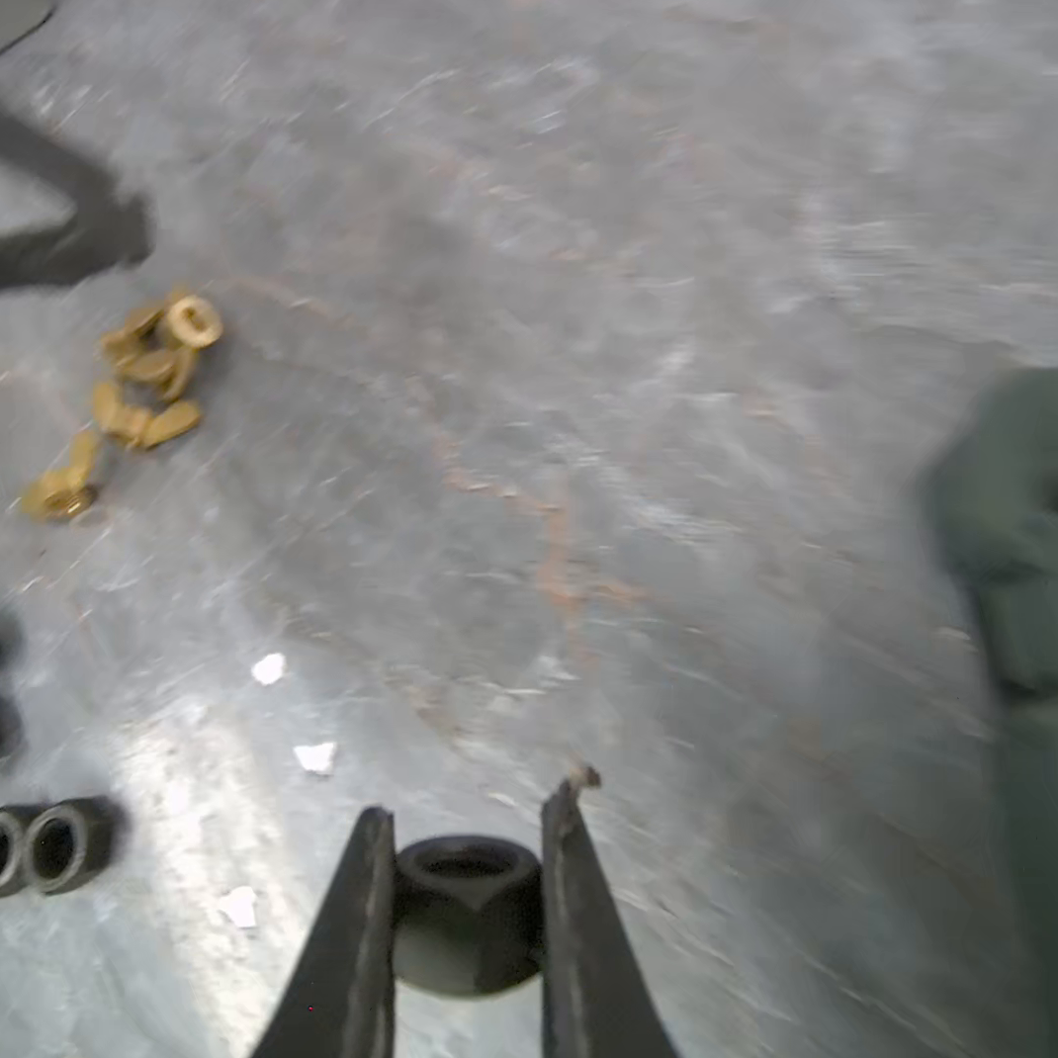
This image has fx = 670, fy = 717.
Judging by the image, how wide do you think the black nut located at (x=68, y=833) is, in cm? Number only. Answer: 2.5
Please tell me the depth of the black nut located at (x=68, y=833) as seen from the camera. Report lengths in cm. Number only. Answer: 20.3
